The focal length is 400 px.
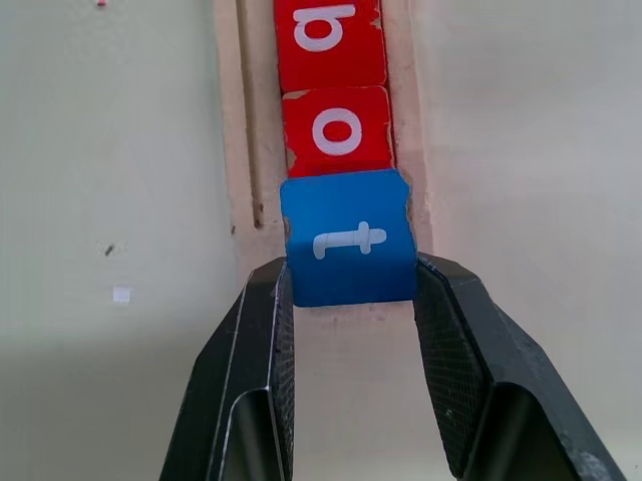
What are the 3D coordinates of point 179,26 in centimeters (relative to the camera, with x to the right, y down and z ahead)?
(-4.3, -6.8, 12.4)

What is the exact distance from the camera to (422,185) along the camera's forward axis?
0.371 feet

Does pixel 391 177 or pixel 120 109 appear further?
pixel 120 109

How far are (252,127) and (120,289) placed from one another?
0.209 ft

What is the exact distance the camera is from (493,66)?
12.3 cm

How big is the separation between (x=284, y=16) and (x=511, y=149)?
3.12 inches

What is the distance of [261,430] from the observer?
61 millimetres

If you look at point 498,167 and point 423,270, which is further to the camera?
point 498,167

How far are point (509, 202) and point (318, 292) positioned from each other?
0.07 m

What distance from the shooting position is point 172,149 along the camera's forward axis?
122 millimetres

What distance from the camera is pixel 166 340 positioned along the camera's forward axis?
4.70 inches

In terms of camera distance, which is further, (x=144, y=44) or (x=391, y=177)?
(x=144, y=44)

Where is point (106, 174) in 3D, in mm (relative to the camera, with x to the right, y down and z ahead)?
(-65, -20, 123)

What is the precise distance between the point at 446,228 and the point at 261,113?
0.07 m

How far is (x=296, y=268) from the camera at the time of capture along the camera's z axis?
9.4cm

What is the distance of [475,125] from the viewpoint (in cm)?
12.2

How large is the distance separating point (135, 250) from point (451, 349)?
96 millimetres

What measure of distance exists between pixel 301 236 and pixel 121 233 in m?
0.06

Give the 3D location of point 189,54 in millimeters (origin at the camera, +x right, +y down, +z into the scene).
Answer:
(-40, -58, 123)

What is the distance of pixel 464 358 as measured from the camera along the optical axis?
64mm

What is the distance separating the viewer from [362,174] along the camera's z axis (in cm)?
9.5
